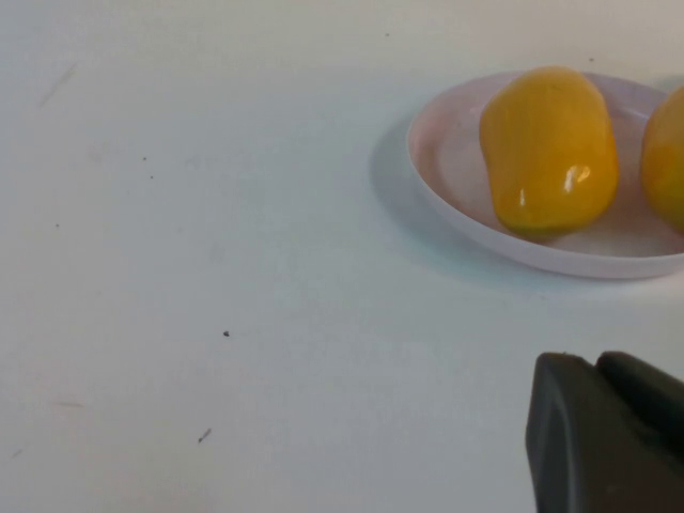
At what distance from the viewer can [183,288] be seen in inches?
11.94

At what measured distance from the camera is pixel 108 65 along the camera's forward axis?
48.1 cm

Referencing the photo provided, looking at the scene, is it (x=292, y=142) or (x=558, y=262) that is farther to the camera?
(x=292, y=142)

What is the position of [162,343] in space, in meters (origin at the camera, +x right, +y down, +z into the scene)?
(-0.075, 0.034, 0.278)

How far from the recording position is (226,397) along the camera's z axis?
0.26m

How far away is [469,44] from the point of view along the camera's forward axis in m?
0.49

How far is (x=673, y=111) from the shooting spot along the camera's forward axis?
309 millimetres

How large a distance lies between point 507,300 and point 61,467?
0.19 meters

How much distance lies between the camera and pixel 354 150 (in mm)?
389

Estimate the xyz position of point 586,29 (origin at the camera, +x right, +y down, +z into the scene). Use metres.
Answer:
(0.194, -0.185, 0.510)

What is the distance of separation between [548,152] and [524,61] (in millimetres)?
209

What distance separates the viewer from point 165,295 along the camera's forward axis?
30.0 centimetres

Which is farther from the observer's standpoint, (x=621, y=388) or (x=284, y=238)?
(x=284, y=238)

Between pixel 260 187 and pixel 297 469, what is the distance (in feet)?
0.58

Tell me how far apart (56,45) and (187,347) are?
34.9 cm

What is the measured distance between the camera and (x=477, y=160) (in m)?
0.38

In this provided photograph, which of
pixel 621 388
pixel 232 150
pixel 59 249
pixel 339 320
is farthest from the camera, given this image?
pixel 232 150

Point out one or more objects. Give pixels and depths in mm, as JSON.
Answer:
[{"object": "pink plate", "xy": [448, 183], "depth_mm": 359}]
